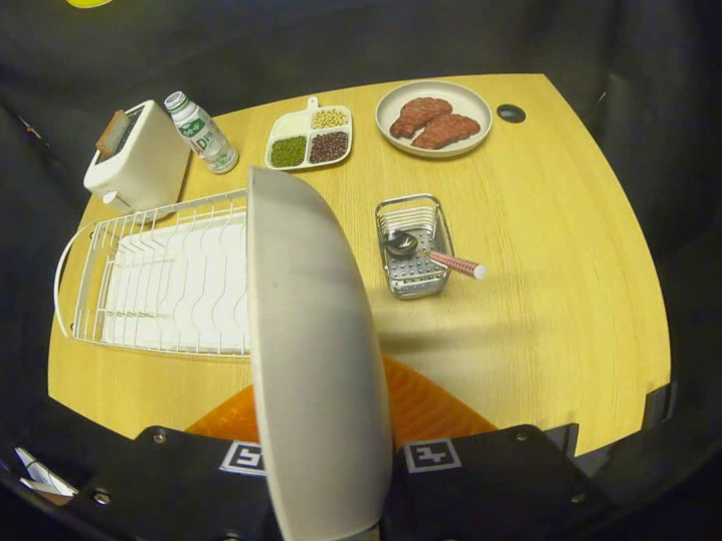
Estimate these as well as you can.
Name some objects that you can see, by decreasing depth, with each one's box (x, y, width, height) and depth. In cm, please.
- white divided plate: [263, 97, 90, 74], 59.3 cm
- brown meat piece: [389, 97, 64, 41], 53.8 cm
- brown meat piece: [411, 114, 70, 36], 50.3 cm
- white toaster: [83, 101, 108, 113], 48.7 cm
- metal wire basket: [54, 190, 195, 167], 48.2 cm
- white green bottle: [164, 91, 74, 83], 46.8 cm
- spoon with red handle: [384, 232, 103, 49], 40.0 cm
- metal wire basket: [375, 194, 78, 106], 37.4 cm

